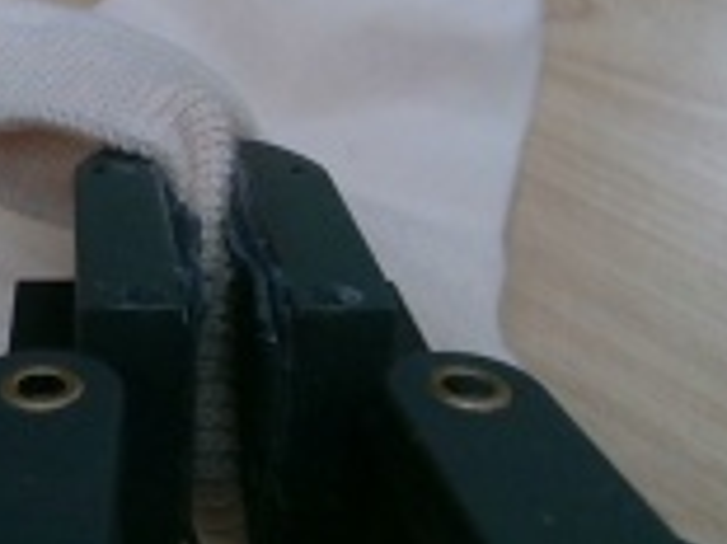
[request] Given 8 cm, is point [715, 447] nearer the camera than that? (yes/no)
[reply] no
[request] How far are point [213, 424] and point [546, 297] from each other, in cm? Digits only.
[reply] 10
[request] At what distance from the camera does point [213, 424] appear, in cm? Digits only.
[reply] 9
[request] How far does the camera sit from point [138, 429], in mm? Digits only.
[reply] 79
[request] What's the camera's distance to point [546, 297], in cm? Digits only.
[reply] 18
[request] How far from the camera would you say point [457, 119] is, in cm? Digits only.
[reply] 19
